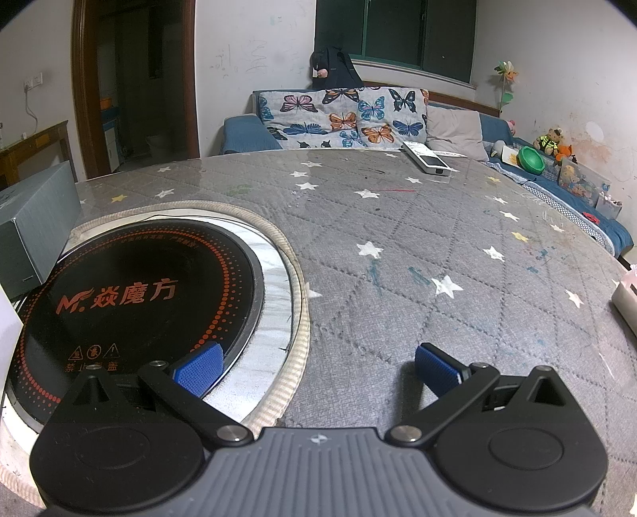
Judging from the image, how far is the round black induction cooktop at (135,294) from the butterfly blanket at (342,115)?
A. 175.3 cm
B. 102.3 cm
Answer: A
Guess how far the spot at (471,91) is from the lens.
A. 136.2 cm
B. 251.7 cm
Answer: B
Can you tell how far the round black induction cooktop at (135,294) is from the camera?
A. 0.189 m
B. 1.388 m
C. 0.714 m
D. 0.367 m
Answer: A
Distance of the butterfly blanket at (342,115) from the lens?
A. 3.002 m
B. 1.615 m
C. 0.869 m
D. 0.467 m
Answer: B
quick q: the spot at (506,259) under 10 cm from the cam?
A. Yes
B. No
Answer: B
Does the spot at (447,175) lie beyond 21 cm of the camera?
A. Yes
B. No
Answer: A
